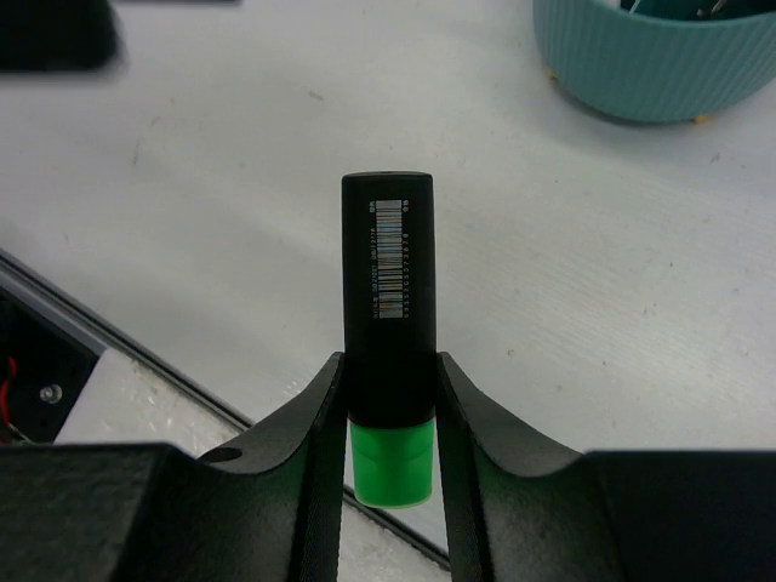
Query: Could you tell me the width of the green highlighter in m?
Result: roughly 0.025m
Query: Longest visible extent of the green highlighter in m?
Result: Approximately 0.096m.
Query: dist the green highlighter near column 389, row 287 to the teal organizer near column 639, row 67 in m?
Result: ~0.184m
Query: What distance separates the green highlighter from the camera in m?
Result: Depth: 0.129m.
